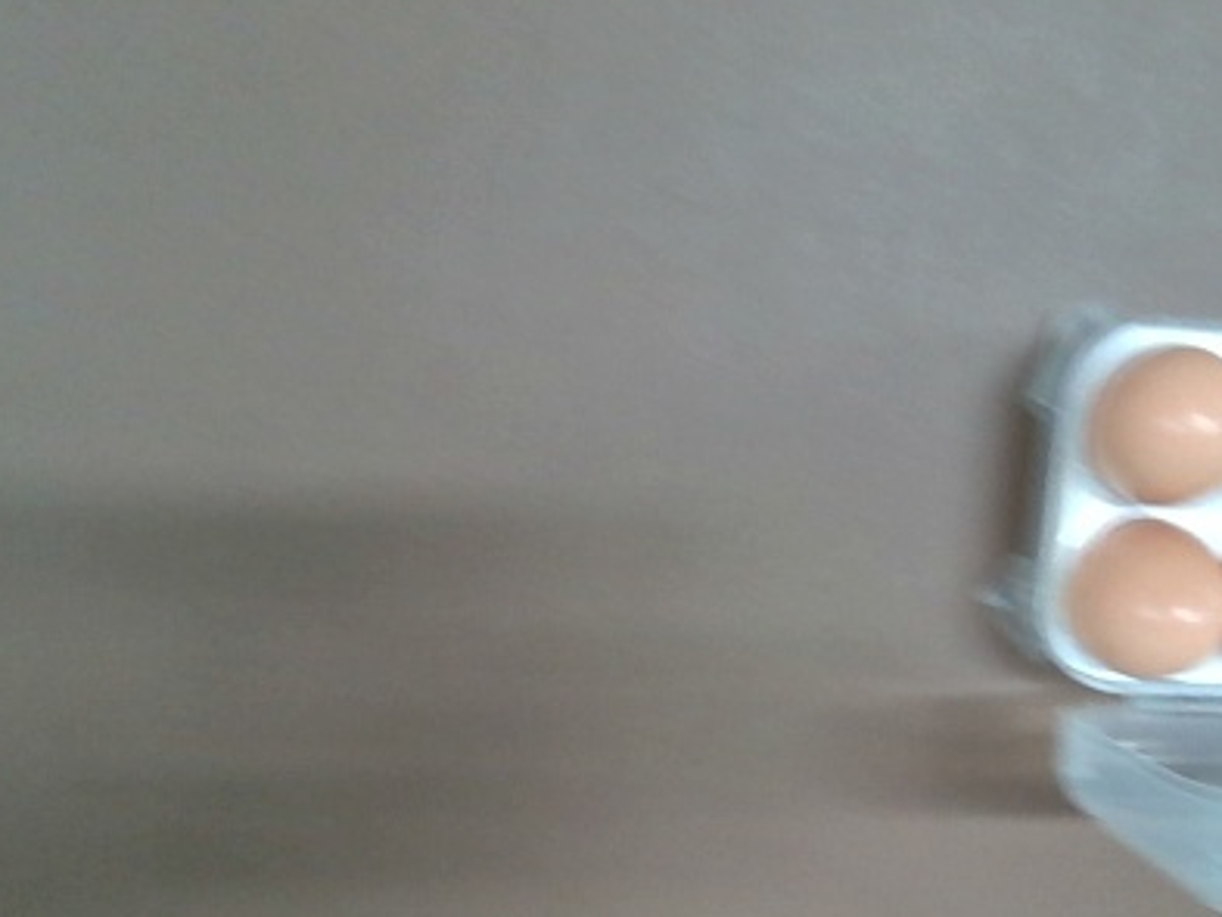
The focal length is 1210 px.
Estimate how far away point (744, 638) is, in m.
0.352
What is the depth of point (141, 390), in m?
0.319
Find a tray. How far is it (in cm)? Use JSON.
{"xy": [1058, 498], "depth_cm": 32.2}
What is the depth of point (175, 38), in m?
0.300
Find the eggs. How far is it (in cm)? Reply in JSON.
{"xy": [1176, 430], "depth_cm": 29.5}
